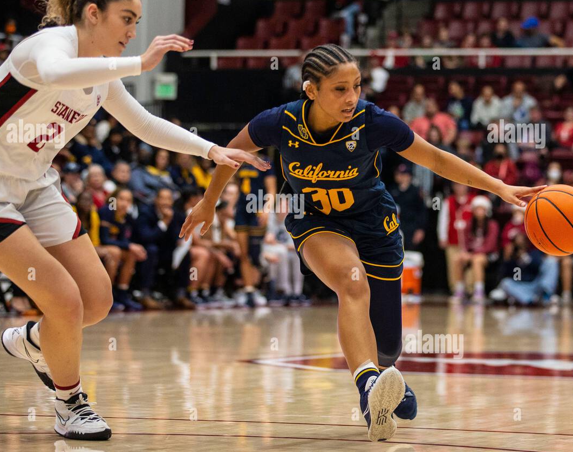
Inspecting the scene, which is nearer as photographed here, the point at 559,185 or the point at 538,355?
the point at 559,185

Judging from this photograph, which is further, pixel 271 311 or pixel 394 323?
pixel 271 311

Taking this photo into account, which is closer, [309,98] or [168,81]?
[309,98]

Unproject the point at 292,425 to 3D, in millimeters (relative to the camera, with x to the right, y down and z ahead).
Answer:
(28, 901, 4872)

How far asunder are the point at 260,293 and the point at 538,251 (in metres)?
3.97

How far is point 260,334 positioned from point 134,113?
17.7 ft

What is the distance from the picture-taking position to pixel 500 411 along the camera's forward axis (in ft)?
17.7

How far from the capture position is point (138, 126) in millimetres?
4807

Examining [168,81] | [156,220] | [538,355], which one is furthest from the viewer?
[168,81]

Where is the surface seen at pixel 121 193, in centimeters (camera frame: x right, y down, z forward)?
(-188, -37, 1229)

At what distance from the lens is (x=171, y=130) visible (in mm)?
4731

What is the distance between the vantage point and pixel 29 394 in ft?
18.9

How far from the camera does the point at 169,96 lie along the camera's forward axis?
2022 centimetres

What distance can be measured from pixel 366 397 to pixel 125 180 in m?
8.87

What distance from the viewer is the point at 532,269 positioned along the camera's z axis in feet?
50.7

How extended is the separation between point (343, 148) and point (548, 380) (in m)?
2.75

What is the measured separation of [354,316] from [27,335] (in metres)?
1.53

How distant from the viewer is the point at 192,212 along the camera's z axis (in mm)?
4914

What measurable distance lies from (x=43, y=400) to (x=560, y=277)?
1168 cm

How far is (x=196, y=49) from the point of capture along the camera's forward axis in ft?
71.4

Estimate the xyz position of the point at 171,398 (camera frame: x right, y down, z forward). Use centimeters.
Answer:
(-60, 91, 566)

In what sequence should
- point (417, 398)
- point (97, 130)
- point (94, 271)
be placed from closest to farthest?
point (94, 271), point (417, 398), point (97, 130)

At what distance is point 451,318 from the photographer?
1243 centimetres
